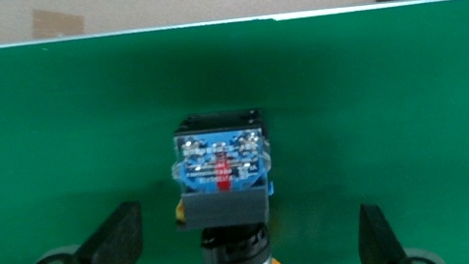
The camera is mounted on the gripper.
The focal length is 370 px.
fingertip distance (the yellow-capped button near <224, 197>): 3.2cm
